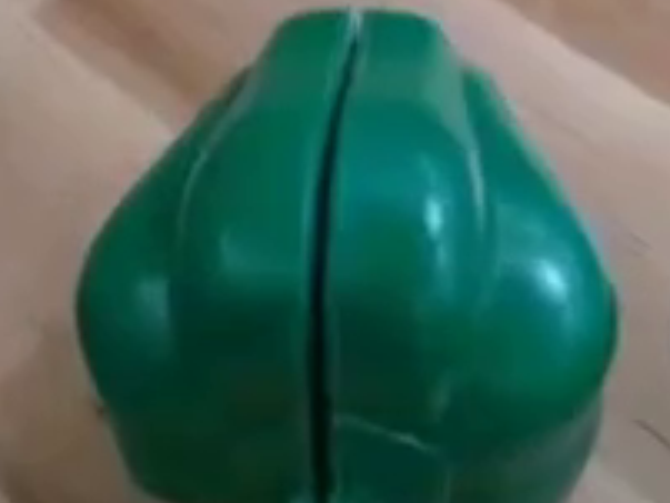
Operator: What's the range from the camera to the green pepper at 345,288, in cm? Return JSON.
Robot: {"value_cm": 8.6}
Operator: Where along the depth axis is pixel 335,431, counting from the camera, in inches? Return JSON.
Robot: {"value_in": 3.5}
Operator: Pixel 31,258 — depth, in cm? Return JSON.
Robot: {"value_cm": 13.5}
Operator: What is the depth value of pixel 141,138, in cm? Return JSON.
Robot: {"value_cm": 14.3}
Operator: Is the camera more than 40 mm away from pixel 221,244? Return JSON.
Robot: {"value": true}
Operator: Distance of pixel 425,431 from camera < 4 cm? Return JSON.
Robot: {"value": false}
